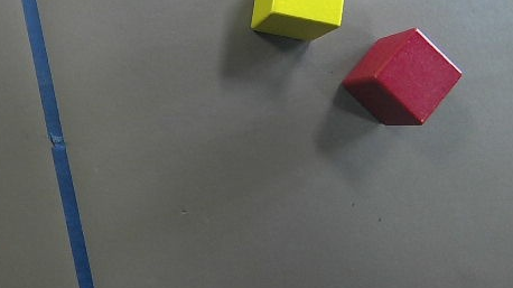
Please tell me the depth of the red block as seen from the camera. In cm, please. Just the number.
35.5
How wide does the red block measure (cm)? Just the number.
6.4
